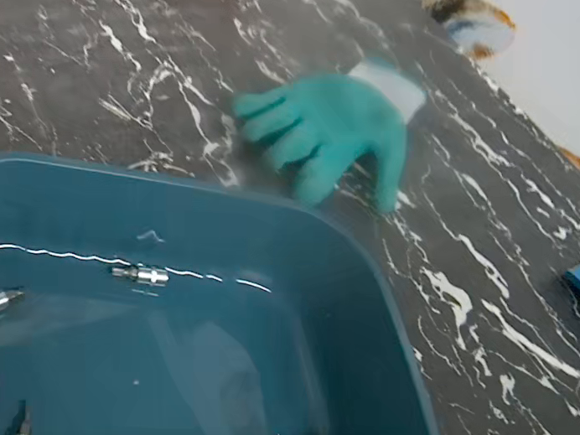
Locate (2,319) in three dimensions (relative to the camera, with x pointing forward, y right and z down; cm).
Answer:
(26.7, -14.7, 5.1)

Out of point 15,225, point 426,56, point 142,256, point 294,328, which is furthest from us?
point 426,56

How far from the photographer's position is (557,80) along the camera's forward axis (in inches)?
29.10

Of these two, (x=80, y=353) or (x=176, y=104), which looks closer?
(x=80, y=353)

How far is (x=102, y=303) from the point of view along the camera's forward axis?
1.006 ft

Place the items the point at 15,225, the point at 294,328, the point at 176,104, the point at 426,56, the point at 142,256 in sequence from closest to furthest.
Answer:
the point at 15,225, the point at 142,256, the point at 294,328, the point at 176,104, the point at 426,56

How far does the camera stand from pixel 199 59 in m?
0.486

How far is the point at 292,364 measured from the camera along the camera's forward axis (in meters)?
0.359

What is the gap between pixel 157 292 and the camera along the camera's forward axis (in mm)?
331

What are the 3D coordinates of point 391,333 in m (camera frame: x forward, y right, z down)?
(0.327, 0.045, 0.055)

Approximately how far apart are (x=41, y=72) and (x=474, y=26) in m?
0.547

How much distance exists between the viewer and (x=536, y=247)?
1.845ft

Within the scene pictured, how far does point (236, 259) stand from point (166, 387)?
0.296 feet

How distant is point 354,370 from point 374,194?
17.6 cm

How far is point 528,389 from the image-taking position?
456 millimetres

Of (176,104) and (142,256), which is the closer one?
(142,256)

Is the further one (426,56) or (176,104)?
(426,56)

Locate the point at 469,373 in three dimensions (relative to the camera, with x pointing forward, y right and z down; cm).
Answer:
(43.8, 10.5, 9.5)

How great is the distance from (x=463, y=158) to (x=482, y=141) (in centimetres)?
4.5

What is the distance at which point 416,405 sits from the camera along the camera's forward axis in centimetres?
30.7

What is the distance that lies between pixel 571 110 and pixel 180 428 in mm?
587

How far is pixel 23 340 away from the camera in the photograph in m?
0.268

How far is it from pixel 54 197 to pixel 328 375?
18.7cm
